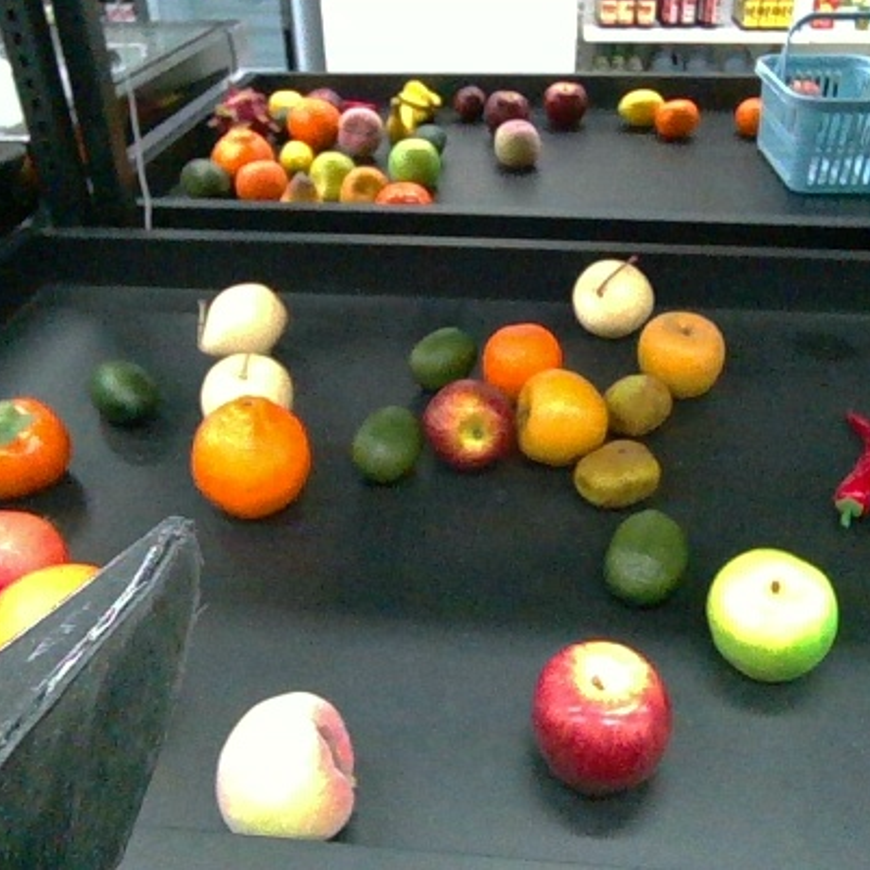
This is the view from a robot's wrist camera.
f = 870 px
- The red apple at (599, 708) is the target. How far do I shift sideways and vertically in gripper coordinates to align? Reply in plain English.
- In gripper coordinates, pointing the fingers straight at the red apple at (599, 708) calls for a shift of 63 millimeters right and 346 millimeters down.
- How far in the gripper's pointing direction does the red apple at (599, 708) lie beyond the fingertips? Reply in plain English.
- Projected onto the approach axis, the distance from the fingertips to the red apple at (599, 708) comes to 248 millimeters.
